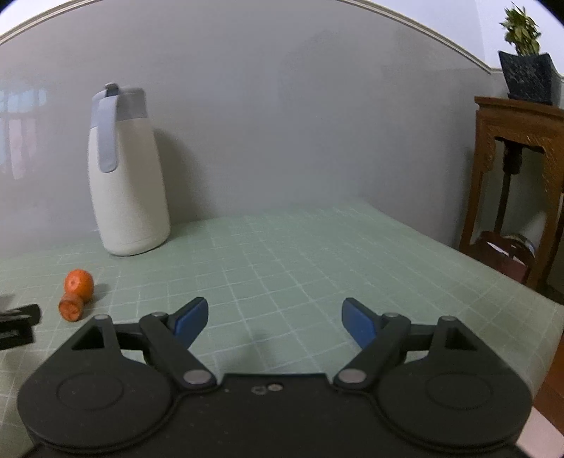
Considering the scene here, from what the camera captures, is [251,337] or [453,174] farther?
[453,174]

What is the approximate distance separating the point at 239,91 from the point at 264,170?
6.48 inches

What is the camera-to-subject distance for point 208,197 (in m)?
0.485

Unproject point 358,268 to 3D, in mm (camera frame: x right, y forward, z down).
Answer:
(102, 313, 35)

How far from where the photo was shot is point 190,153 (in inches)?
17.49

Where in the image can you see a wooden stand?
[553, 167]

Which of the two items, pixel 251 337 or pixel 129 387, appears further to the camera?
pixel 251 337

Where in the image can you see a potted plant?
[525,53]

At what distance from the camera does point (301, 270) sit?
0.315 m

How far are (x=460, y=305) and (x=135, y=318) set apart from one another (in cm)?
34.1

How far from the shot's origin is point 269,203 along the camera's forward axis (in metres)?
0.532

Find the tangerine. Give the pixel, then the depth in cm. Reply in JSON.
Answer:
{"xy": [78, 282], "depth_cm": 23.1}

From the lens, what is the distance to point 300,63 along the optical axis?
0.441 metres

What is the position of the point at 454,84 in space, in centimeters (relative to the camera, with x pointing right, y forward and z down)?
(57.3, 58.1, -50.1)

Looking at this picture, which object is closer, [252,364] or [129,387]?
[129,387]

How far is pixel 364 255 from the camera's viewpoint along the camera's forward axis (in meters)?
0.347

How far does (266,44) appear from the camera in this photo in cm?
40.5

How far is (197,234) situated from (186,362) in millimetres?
387

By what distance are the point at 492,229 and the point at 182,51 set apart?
1153 millimetres

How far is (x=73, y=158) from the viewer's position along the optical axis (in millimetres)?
363
